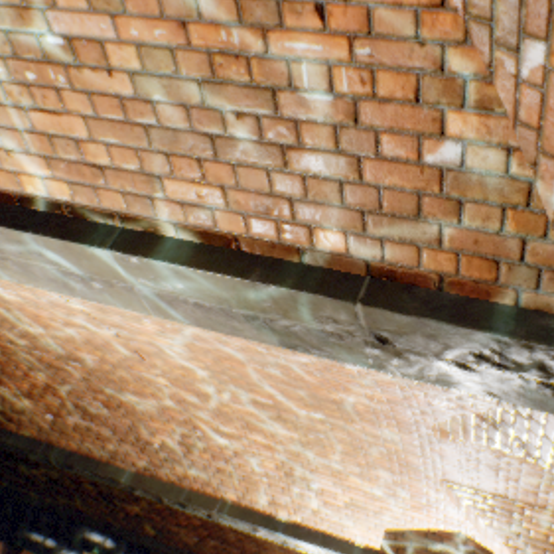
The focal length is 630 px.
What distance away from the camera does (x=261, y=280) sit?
2.77 meters

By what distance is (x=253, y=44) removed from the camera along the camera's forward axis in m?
2.19

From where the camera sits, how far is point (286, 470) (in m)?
6.44

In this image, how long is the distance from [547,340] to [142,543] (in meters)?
12.0

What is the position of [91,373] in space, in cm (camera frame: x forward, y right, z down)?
(668, -174, 92)

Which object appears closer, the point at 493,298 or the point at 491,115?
the point at 491,115

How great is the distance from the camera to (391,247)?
2477mm

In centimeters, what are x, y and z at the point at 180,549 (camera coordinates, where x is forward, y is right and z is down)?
(1250, -165, 500)

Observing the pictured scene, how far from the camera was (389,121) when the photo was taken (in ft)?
6.95

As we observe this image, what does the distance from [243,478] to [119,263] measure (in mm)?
4392

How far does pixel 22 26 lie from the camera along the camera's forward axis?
2648 millimetres

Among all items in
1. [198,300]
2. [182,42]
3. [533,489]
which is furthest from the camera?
[533,489]

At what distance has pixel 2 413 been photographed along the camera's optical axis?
863 cm

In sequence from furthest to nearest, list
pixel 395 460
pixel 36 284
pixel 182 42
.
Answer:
pixel 395 460
pixel 36 284
pixel 182 42

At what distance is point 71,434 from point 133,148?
611 centimetres

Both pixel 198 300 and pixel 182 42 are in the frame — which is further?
pixel 198 300

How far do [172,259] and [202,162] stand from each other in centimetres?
52

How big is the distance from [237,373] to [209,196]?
2.54 meters

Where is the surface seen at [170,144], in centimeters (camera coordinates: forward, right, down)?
(269, -41, -55)

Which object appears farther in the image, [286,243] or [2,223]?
[2,223]

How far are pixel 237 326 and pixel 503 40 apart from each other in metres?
1.95

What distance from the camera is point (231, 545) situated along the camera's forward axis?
37.4ft

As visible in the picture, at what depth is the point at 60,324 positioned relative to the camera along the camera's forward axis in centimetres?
574
